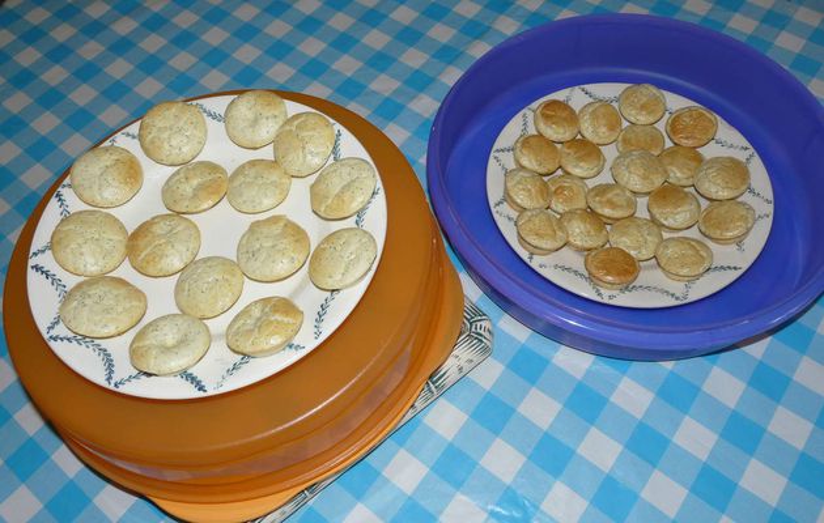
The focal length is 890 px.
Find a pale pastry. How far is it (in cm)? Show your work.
Location: (102, 306)
Edge pixels: (60, 313), (145, 301)
Span in the image = sqrt((145 - 60)^2 + (313 - 301)^2) = 86 px
Physical span ≈ 6.2 cm
Distance from the camera = focal length * physical span / span in the image = 890 * 6.2 / 86 = 64.2 cm
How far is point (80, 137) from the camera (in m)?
0.938
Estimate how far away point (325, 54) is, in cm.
99.0
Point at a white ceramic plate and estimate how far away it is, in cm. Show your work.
Location: (213, 245)
Edge pixels: (41, 331), (383, 200)
Span in the image = sqrt((383 - 41)^2 + (331 - 200)^2) = 366 px
Physical span ≈ 26.9 cm
Distance from the camera = focal length * physical span / span in the image = 890 * 26.9 / 366 = 65.4 cm
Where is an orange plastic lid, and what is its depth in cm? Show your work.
Location: (275, 402)
Edge pixels: (83, 445), (451, 284)
Span in the image = sqrt((451 - 83)^2 + (445 - 284)^2) = 402 px
Physical span ≈ 28.2 cm
Distance from the camera = focal length * physical span / span in the image = 890 * 28.2 / 402 = 62.4 cm
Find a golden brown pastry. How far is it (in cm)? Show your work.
Location: (636, 237)
Edge pixels: (610, 229), (659, 243)
Span in the image = sqrt((659 - 610)^2 + (243 - 229)^2) = 51 px
Physical span ≈ 4.6 cm
Distance from the camera = focal length * physical span / span in the image = 890 * 4.6 / 51 = 80.3 cm
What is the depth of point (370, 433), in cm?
65.8
